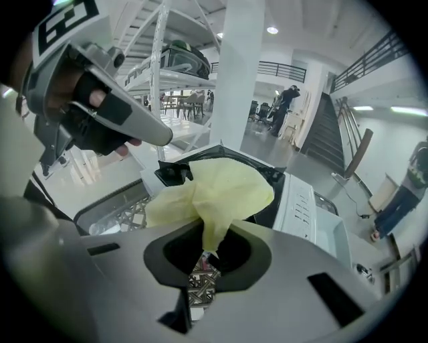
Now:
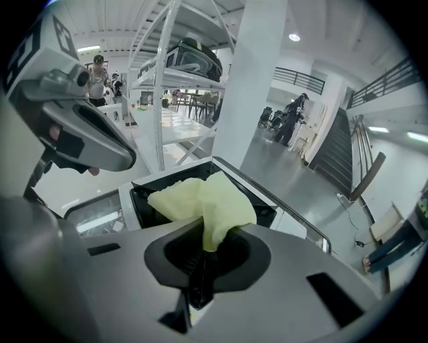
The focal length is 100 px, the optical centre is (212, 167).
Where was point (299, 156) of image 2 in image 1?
[289, 143]
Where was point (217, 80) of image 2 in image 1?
[206, 78]
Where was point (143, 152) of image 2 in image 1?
[139, 158]
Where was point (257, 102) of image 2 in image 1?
[245, 95]
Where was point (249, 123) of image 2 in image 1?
[240, 115]
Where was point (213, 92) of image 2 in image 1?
[199, 92]
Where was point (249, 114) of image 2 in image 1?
[239, 106]
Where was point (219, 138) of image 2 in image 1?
[215, 132]
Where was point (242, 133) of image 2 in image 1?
[235, 125]
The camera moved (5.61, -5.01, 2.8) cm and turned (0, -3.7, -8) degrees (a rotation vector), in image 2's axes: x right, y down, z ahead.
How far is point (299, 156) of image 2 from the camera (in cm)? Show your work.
Same point in image 1: (289, 143)
Lens distortion: too large to triangulate
Estimated depth: about 217.2 cm
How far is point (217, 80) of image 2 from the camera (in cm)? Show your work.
Same point in image 1: (206, 78)
Lens distortion: too large to triangulate
Estimated depth: about 60.5 cm
